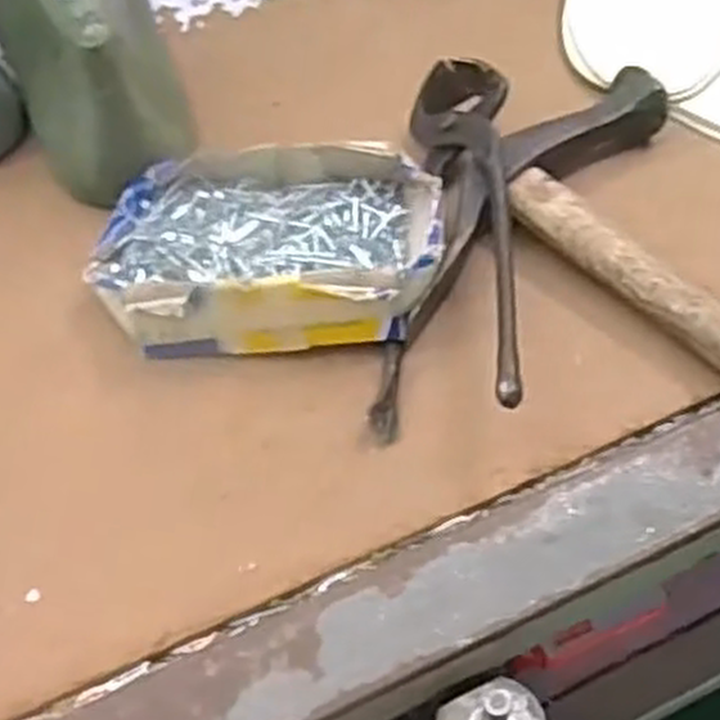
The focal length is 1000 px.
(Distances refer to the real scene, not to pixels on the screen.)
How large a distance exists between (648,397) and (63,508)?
215 millimetres

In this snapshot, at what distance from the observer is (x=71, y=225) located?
1.398 feet

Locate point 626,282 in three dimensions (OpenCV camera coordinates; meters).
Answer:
(0.101, -0.029, 0.380)

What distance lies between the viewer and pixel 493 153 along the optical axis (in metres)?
0.399

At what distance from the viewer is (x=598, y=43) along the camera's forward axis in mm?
476

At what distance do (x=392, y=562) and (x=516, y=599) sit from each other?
0.143 feet

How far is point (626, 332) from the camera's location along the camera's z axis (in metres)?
0.383

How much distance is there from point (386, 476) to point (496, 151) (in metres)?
0.139

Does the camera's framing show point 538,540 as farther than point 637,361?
No

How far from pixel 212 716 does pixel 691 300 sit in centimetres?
22.3

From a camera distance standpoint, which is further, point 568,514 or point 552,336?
point 552,336

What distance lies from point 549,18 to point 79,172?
23.3 cm

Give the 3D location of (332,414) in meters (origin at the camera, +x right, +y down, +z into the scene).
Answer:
(-0.010, 0.020, 0.371)

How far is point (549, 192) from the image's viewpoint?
0.405 metres

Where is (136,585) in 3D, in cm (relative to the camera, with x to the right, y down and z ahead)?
(-7.5, 7.6, 33.6)

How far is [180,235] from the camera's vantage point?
0.401m

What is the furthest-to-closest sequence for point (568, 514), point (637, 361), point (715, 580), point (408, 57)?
point (715, 580), point (408, 57), point (637, 361), point (568, 514)

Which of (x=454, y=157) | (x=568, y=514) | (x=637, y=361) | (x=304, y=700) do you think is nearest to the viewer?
(x=304, y=700)

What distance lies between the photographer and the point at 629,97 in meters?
0.430

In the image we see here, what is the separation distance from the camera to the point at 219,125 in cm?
45.5

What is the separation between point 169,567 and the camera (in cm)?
33.9

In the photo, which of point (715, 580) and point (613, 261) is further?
point (715, 580)

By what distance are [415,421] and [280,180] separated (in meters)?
0.124
